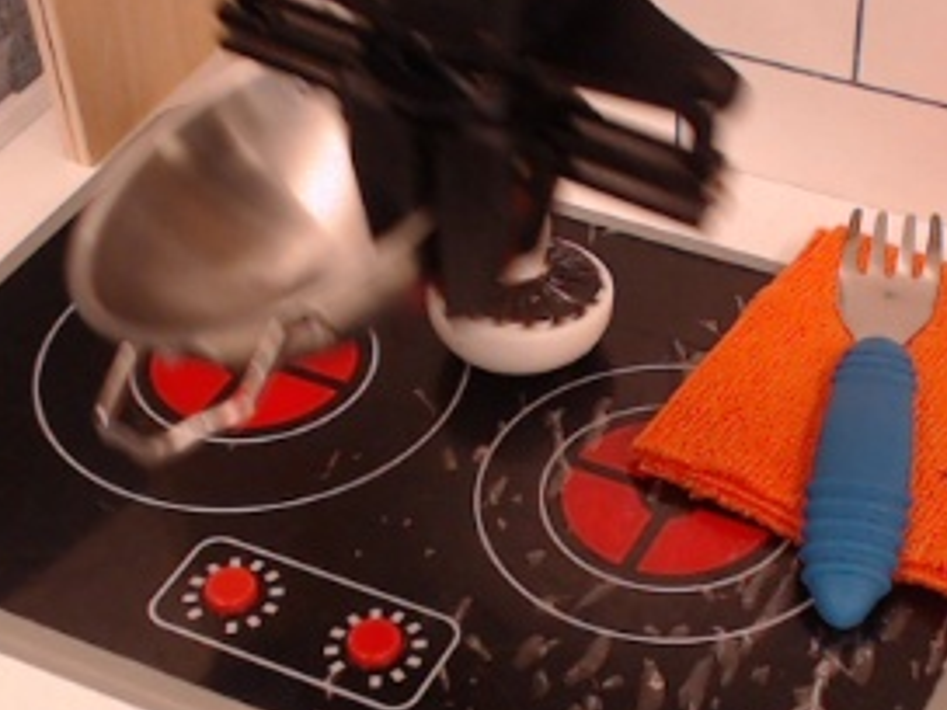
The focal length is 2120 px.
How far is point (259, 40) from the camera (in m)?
0.389
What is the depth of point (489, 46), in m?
0.355
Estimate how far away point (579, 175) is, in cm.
37.3
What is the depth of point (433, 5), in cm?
35.5
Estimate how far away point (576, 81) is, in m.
0.354
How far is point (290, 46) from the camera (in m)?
0.386
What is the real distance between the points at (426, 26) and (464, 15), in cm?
0.9
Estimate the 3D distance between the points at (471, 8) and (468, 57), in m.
0.009
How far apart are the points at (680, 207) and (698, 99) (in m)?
0.021
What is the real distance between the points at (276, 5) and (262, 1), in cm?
0.3
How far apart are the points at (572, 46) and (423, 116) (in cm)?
3.6
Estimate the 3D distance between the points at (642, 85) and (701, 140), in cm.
1.4
